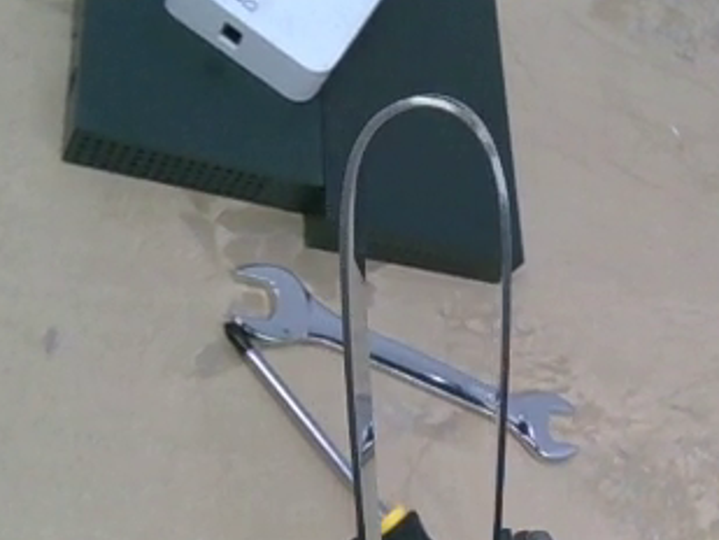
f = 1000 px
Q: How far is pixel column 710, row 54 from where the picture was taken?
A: approx. 65.0 cm
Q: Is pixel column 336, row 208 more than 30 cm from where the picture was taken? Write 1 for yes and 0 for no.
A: 1
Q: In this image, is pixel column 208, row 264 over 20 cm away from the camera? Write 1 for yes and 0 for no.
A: 1
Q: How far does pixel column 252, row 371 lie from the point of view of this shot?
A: approx. 40.8 cm
